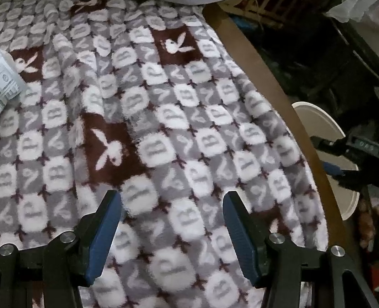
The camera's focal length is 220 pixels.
distance the surface at (51, 1) and the grey-and-maroon patterned fleece blanket near (139, 111)
A: 0.404 m
B: 0.724 m
C: 0.226 m
Answer: C
How far from the surface at (227, 21) is the surface at (264, 193)?
A: 0.197 m
B: 0.281 m
C: 0.400 m
D: 0.571 m
Answer: B
Can you tell me whether the surface at (227, 21) or the surface at (244, 146) is closer to the camera?
A: the surface at (227, 21)
B: the surface at (244, 146)
Answer: B
Is the grey-and-maroon patterned fleece blanket near (139, 111) nearer the camera than the surface at (87, 305) is?
A: No
B: Yes
Answer: A
quick q: the surface at (79, 126) farther from cam than the surface at (51, 1)?
A: No
B: Yes
Answer: A
